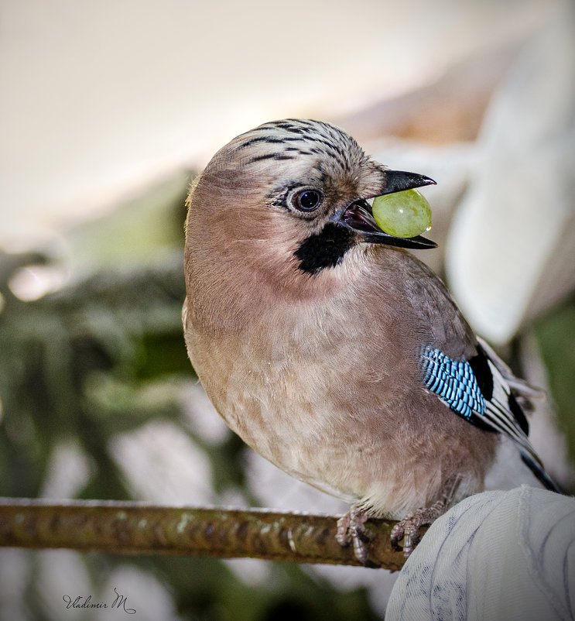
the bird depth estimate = 312mm
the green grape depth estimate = 283mm
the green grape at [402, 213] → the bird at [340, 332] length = 48mm
